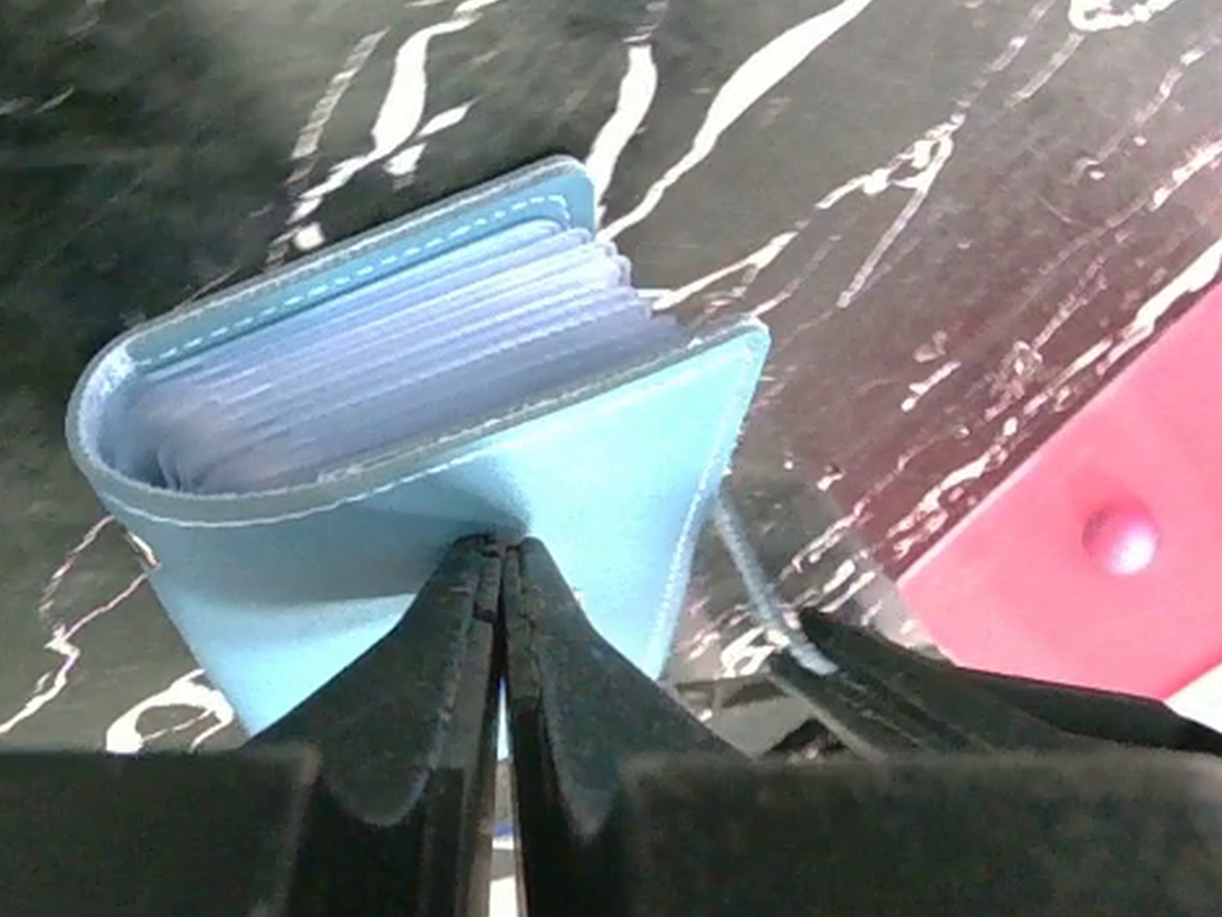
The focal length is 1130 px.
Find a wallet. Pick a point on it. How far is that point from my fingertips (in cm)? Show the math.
Where the fingertips would meet: at (495, 551), depth: about 14.9 cm
Wallet: at (439, 386), depth: about 12.5 cm
Forward = object depth - fingertip depth = 12.5 - 14.9 = -2.4 cm
Right of the fingertips: about -0.6 cm
Down from the fingertips: about -2.1 cm
Total distance = sqrt(forward^2 + right^2 + down^2) = sqrt((-2.4)^2 + (-0.6)^2 + (-2.1)^2) = 3.2 cm
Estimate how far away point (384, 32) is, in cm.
11.1
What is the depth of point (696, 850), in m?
0.031
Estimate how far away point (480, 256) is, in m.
0.131
